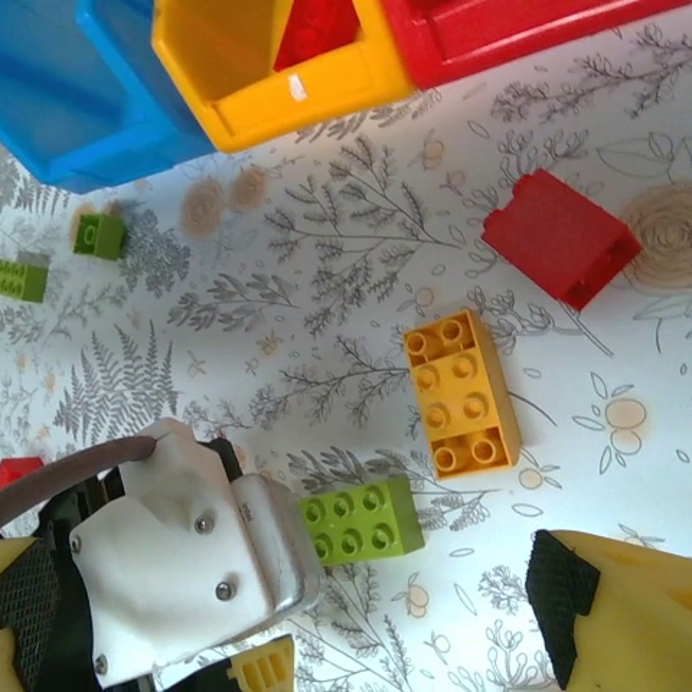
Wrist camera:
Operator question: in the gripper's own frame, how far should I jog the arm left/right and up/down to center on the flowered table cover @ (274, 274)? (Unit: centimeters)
The in-plane displacement from the gripper axis to the flowered table cover @ (274, 274) amounts to 0.5 cm to the left and 2.7 cm down.
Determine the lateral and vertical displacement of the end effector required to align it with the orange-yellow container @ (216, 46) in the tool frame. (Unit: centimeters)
Go 3.5 cm to the left and 9.0 cm up.
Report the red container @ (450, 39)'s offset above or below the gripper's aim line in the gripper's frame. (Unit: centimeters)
The up/down move of the end effector in its own frame that lines it up with the red container @ (450, 39) is 8.8 cm up.
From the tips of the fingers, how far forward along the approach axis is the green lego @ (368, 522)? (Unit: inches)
Approximately 4.7 in.
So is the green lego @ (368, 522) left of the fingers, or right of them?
Right, I think.
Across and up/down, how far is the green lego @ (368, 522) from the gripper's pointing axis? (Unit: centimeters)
Aligning the claw with the green lego @ (368, 522) in the end effector's frame takes 3.6 cm to the right and 10.1 cm down.
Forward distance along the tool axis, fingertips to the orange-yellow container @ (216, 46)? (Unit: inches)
About 10.7 in, forward only.
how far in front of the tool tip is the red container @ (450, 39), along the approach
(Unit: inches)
About 7.0 in, forward only.
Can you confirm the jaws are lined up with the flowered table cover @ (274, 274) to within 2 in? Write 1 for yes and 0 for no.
1
